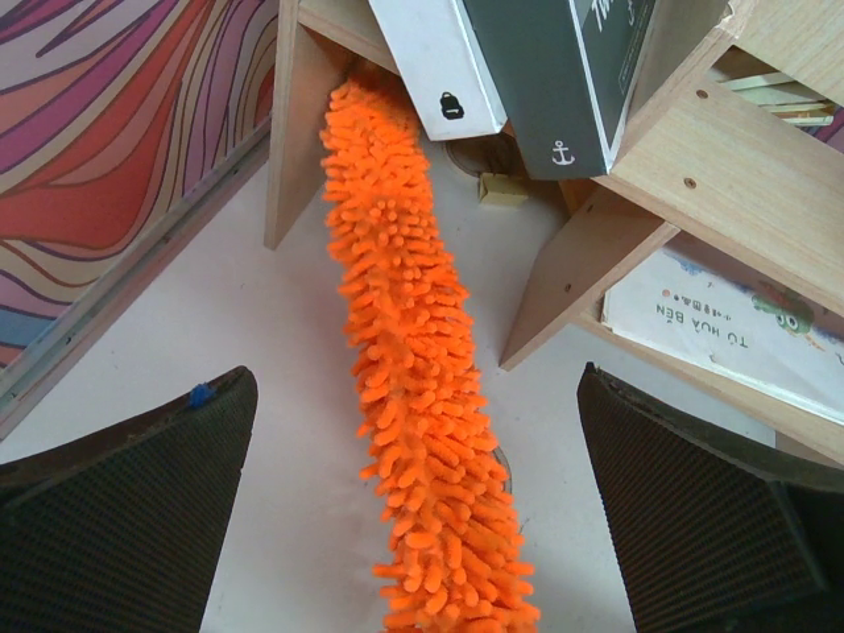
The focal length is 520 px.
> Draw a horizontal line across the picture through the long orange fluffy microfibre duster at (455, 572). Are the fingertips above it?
Yes.
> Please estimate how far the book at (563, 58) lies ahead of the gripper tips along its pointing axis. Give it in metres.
Approx. 0.132 metres.
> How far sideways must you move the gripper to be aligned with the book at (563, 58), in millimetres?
It's 60 millimetres right.
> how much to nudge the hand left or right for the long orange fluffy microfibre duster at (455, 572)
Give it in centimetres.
Close to 1.9 centimetres right.
